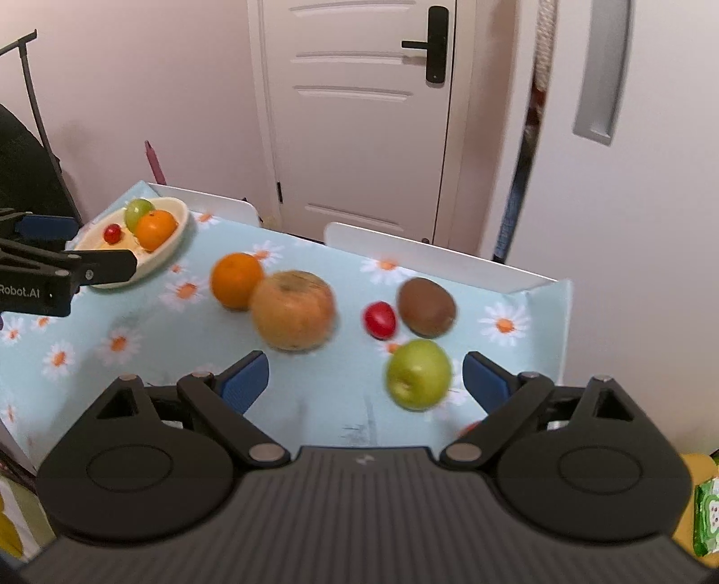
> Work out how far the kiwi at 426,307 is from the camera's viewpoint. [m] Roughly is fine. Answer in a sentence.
The kiwi at 426,307 has a depth from the camera of 0.29 m.
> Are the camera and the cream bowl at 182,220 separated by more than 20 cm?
yes
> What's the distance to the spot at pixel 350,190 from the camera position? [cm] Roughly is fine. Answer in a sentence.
From where the picture was taken, the spot at pixel 350,190 is about 138 cm away.
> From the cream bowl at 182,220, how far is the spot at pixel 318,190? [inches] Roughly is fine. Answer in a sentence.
The direct distance between the cream bowl at 182,220 and the spot at pixel 318,190 works out to 43 in.
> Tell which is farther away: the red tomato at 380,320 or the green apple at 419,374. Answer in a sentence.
Of the pair the red tomato at 380,320 and the green apple at 419,374, the one farther out is the red tomato.
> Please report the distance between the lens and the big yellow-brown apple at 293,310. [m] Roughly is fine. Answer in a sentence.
Looking through the camera, the big yellow-brown apple at 293,310 is about 0.25 m away.
